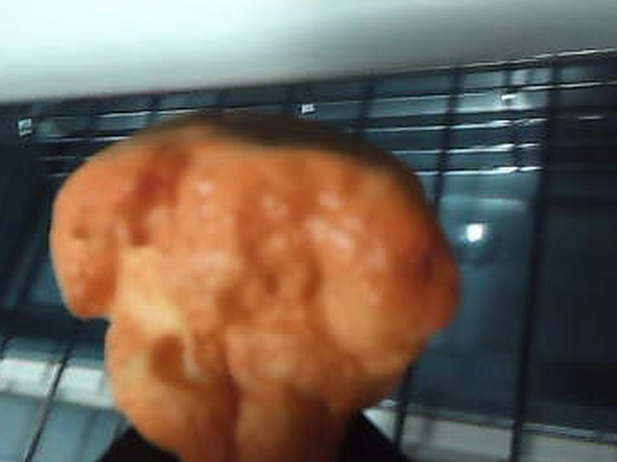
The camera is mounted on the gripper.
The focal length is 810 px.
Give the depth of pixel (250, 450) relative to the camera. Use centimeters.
8.1 cm
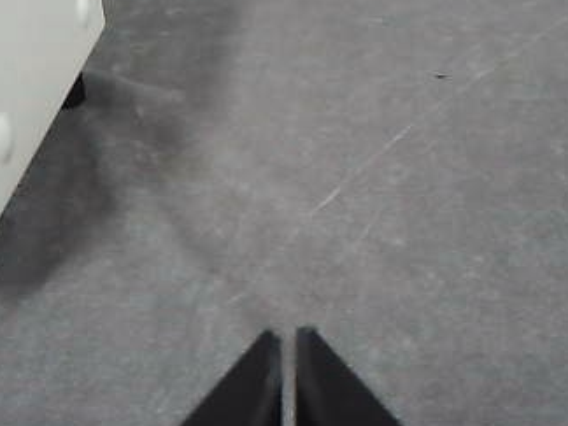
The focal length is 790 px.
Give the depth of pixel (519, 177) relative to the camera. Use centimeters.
36.1 cm
